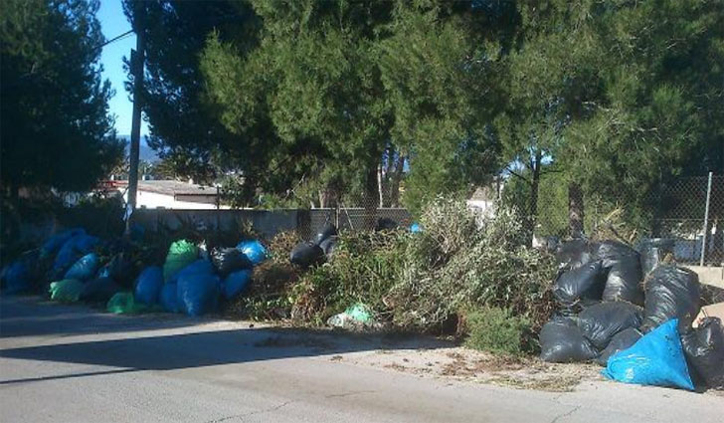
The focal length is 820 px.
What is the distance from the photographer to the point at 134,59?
17.6m

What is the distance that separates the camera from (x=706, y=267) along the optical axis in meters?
12.0

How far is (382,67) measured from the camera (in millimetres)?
13398

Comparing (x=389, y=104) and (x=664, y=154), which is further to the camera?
(x=389, y=104)

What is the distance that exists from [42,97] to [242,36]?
6.53m

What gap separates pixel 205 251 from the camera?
1444 cm

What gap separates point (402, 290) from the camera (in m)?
11.4

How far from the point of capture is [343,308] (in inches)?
476

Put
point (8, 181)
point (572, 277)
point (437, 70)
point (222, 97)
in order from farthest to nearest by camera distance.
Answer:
1. point (8, 181)
2. point (222, 97)
3. point (437, 70)
4. point (572, 277)

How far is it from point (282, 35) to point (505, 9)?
4198 mm

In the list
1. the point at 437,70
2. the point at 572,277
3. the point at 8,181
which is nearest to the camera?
the point at 572,277

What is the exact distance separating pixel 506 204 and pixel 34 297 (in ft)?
30.5

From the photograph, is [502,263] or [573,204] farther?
[573,204]

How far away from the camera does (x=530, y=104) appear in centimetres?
1224

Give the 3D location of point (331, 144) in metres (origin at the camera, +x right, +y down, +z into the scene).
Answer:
(-0.55, -1.21, 14.93)

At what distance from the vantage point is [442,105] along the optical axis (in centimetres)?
1288

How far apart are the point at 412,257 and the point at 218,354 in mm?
3189

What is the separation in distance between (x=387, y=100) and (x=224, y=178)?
20.2 ft

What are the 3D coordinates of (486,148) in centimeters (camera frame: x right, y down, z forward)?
(198, -100, 1302)

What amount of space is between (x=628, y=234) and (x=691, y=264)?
1.03 meters

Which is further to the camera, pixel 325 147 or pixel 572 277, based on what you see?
pixel 325 147

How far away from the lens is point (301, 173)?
17109mm

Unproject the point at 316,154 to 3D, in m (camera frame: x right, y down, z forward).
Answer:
(-0.91, -1.14, 16.50)
